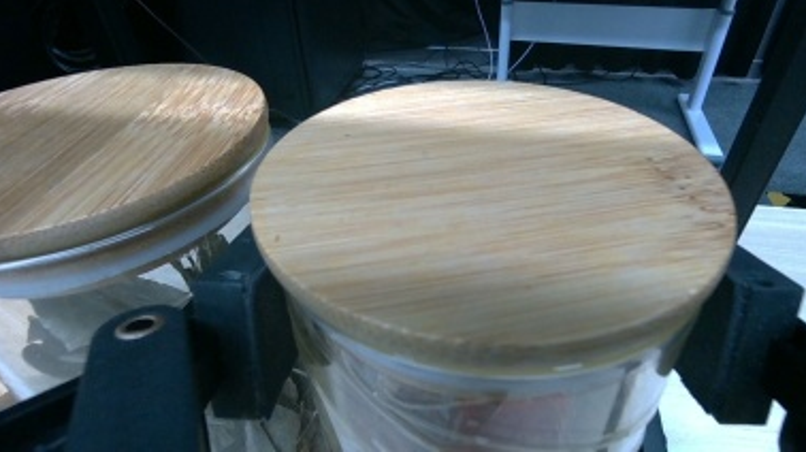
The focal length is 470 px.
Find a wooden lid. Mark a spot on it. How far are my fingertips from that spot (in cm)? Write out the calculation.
Where the fingertips would meet: at (466, 222), depth ≈ 11.2 cm
Wooden lid: at (495, 222), depth ≈ 6.6 cm
Ahead = object depth - fingertip depth = 6.6 - 11.2 = -4.6 cm
Right of the fingertips ≈ 0.1 cm
Down from the fingertips ≈ -0.3 cm
Total distance = sqrt(ahead^2 + right^2 + down^2) = sqrt((-4.6)^2 + 0.1^2 + (-0.3)^2) = 4.6 cm
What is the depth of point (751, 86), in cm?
196.3
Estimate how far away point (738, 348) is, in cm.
6.9
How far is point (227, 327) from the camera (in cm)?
6.8
